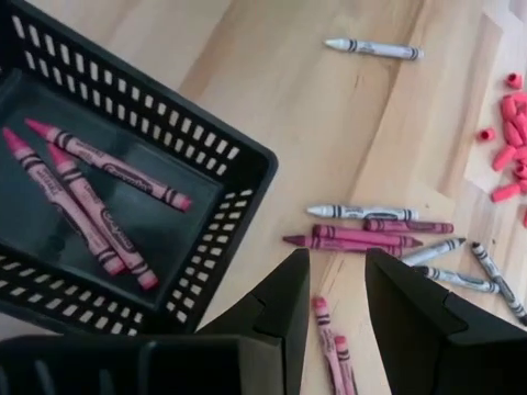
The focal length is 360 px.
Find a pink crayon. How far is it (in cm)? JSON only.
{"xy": [83, 192], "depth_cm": 18.6}
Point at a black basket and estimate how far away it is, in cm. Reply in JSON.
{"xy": [37, 75], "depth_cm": 18.8}
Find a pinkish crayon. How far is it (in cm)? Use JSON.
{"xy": [59, 137], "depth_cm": 18.5}
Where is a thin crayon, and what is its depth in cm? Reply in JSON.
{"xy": [477, 247], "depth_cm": 29.6}
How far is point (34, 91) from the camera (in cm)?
18.9
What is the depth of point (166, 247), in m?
0.204
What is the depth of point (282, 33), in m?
0.258
